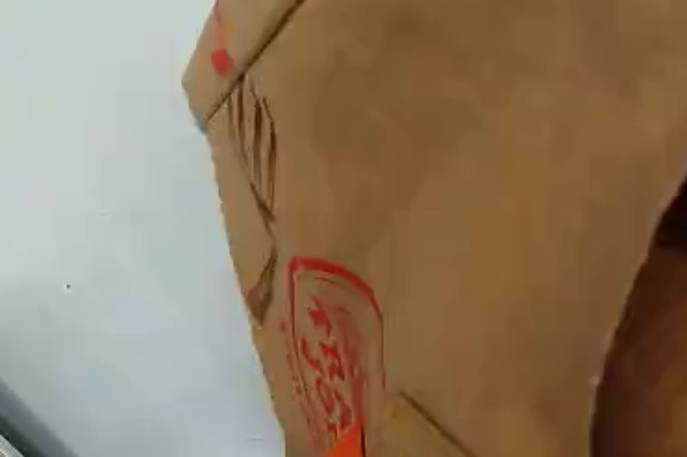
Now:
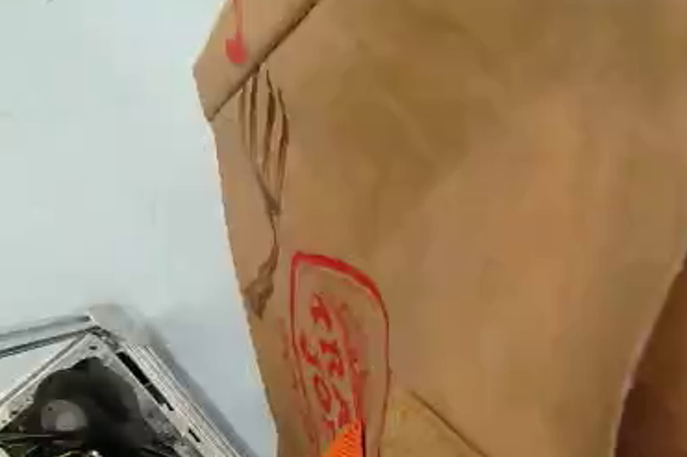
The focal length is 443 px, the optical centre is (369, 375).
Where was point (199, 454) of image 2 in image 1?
out of view
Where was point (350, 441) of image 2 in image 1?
moved
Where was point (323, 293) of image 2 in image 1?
moved
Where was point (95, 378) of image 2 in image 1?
out of view
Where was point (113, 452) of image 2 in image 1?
out of view
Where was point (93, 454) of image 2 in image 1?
out of view
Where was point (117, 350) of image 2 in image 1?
out of view
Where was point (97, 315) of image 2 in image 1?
out of view
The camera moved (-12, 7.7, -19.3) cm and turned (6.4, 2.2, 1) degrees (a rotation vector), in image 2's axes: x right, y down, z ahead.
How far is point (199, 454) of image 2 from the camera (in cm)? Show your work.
Same point in image 1: out of view, so can't triangulate
Depth by eye ≈ 54.5 cm
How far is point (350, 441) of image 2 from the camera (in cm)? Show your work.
Same point in image 1: it moved, so can't triangulate
Depth by eye ≈ 12.7 cm
